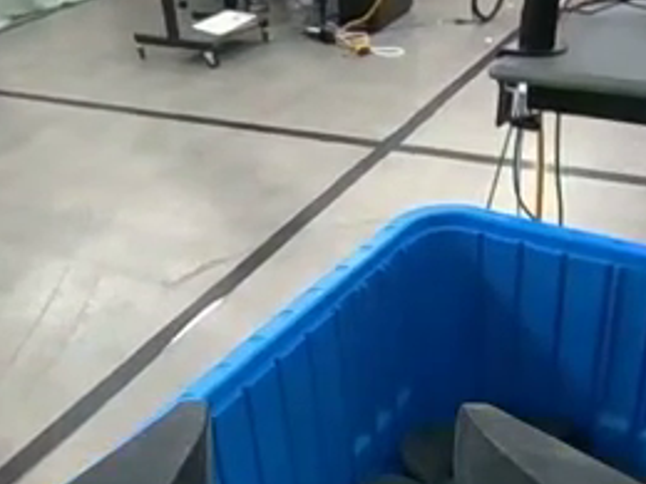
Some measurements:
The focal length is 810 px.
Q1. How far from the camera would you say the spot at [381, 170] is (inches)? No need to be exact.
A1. I'd say 121 in.

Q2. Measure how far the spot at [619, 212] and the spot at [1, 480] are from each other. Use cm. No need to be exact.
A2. Roughly 193 cm in a straight line.

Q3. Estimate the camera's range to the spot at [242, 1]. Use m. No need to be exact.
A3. It's 4.55 m away.

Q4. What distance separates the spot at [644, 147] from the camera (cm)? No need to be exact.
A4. Its depth is about 293 cm.

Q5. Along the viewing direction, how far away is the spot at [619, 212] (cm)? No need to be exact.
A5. Looks like 255 cm.

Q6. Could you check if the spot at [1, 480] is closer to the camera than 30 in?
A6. No

